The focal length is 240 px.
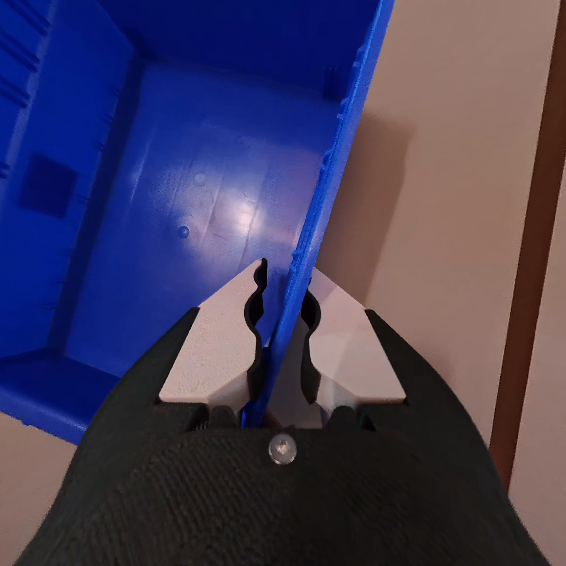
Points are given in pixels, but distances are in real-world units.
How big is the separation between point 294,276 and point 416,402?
0.205 feet

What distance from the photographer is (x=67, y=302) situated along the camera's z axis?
0.656 ft

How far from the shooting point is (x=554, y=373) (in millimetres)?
171

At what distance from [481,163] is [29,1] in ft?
0.99

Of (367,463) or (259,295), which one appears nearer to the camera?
(367,463)

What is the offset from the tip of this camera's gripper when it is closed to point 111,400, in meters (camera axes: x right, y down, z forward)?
(-0.045, 0.045, -0.090)

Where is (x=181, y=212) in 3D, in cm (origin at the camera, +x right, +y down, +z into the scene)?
(-8.2, -5.7, 19.2)

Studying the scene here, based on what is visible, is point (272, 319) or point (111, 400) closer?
point (111, 400)

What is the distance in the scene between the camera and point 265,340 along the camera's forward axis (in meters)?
0.18

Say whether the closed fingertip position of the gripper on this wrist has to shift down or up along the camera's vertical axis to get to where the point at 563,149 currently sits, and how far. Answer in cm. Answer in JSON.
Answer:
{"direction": "up", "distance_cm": 8.2}

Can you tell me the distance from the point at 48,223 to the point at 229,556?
0.748 ft

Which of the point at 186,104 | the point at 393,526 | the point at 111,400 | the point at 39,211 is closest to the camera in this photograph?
the point at 393,526

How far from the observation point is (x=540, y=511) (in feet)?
0.57

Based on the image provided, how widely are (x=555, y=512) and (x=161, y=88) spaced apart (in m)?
0.44

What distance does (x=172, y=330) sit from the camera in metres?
0.08

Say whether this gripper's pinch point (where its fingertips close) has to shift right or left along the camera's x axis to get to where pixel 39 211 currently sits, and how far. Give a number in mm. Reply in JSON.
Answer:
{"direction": "left", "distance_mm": 169}

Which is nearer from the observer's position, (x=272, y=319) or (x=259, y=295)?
(x=259, y=295)

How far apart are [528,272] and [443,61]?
0.17 m

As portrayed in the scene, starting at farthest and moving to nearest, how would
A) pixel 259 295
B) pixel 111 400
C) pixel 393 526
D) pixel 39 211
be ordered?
pixel 39 211 > pixel 259 295 > pixel 111 400 > pixel 393 526

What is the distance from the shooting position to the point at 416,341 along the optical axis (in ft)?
0.59

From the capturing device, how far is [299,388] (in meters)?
0.19

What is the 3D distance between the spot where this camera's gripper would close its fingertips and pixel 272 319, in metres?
0.05

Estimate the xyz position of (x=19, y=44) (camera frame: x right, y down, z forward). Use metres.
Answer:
(-0.151, -0.136, 0.136)

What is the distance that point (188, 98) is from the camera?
19.2cm

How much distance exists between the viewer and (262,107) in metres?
0.18

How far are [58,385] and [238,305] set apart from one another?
16.7cm

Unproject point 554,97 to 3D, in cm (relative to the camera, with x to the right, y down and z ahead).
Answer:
(19.6, -13.3, 17.1)
